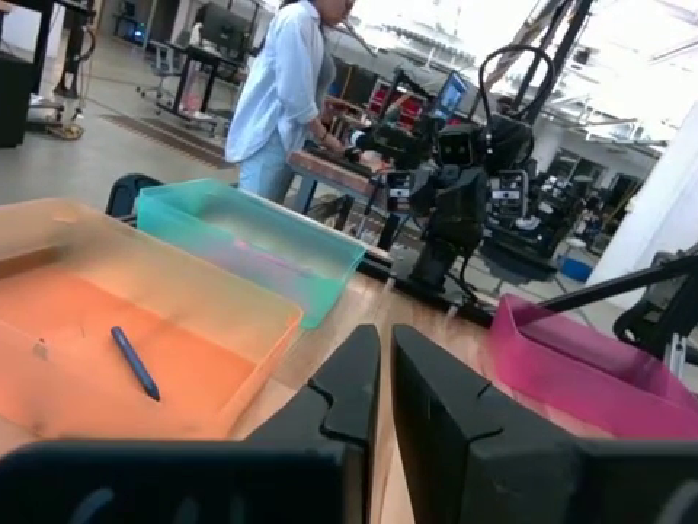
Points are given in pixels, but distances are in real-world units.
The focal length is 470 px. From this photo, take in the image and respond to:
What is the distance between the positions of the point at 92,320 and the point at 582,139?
16.623ft

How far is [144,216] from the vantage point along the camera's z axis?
0.54 meters

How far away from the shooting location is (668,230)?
153.69 inches

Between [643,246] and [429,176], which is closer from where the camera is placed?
[429,176]

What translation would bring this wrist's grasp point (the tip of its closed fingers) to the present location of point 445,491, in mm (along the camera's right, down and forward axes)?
(4, 14, -40)

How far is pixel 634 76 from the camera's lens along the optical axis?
4446 mm

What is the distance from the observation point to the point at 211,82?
5.26 m

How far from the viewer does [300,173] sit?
194.3cm

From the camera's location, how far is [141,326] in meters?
0.41

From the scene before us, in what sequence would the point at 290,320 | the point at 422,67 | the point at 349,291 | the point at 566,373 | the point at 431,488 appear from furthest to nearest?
the point at 422,67 → the point at 349,291 → the point at 566,373 → the point at 290,320 → the point at 431,488

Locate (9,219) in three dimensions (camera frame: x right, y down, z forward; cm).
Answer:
(-28.2, -3.6, 38.6)

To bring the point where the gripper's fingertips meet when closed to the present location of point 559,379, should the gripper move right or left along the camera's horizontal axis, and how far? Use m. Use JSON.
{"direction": "right", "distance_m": 0.246}

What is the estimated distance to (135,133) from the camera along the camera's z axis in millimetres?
4602

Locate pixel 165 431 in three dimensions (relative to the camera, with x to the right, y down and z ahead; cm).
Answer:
(-10.0, 9.2, 25.3)

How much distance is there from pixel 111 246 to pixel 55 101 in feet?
14.20

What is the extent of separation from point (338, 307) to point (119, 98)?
18.619 ft

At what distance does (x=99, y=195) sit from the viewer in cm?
300.1

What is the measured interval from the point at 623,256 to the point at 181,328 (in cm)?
441.7

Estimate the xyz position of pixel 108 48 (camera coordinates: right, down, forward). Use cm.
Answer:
(-270.5, -239.4, 526.2)

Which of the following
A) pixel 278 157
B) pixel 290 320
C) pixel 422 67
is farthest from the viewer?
pixel 422 67

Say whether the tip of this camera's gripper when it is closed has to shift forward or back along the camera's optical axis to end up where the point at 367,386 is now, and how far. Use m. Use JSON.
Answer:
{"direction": "back", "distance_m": 0.035}

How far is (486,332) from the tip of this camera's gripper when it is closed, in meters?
0.66

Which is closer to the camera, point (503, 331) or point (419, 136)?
point (503, 331)

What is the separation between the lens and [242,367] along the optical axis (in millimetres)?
416

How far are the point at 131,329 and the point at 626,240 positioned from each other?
175.66 inches

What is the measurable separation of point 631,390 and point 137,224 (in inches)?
24.08
